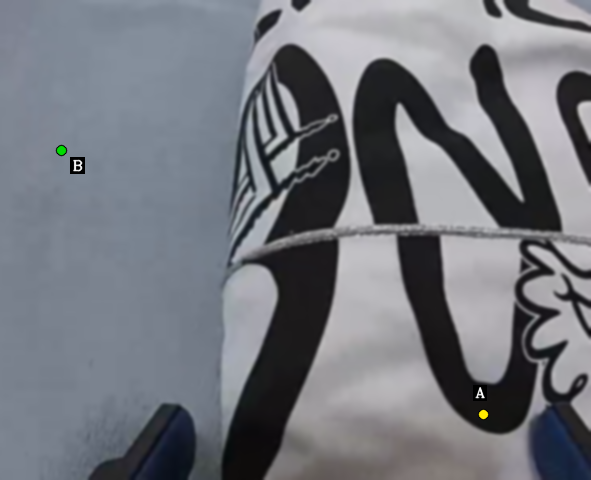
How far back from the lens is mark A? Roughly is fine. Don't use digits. One hundred millimetres.
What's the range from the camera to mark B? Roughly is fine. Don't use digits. Two hundred two millimetres.
